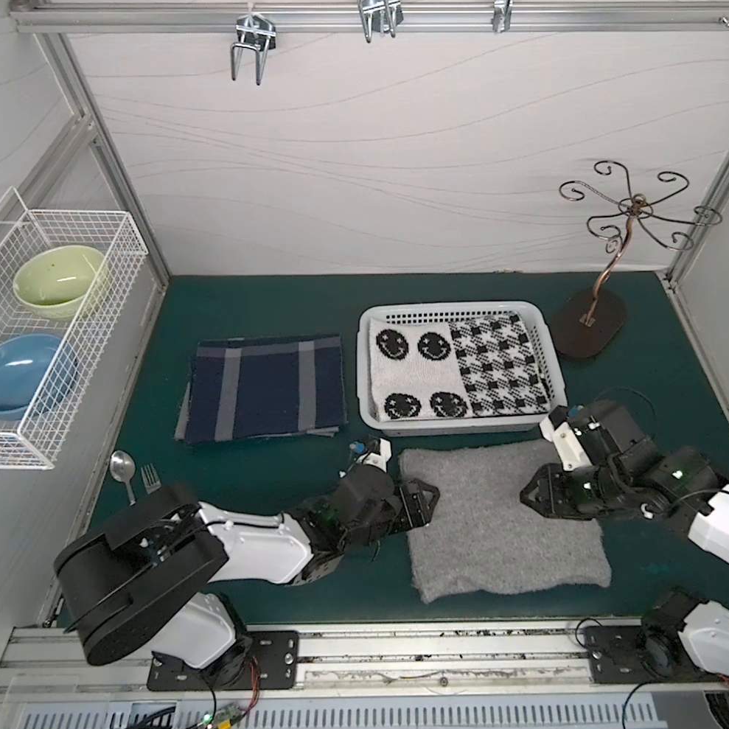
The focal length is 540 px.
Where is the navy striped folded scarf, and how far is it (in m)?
(236, 388), 1.013 m
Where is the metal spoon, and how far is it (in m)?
(122, 464), 0.919 m
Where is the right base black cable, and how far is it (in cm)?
(624, 716), 66.1 cm
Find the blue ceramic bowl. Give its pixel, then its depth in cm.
(14, 377), 66.9 cm
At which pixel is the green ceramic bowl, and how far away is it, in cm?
(54, 282), 74.6 cm
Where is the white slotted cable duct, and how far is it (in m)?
(547, 710), 0.716 m
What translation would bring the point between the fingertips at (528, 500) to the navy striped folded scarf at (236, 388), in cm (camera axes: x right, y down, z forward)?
-49.3, -13.5, 23.3
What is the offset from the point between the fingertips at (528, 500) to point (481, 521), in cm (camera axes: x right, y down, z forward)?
-5.9, 5.2, 6.0
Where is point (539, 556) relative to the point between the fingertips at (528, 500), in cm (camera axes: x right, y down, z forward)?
2.3, 9.3, 3.0
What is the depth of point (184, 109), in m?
0.950
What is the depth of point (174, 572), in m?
0.445
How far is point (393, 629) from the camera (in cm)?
77.7
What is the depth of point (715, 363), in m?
1.142
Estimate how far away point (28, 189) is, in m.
0.798
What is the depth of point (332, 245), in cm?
117.6
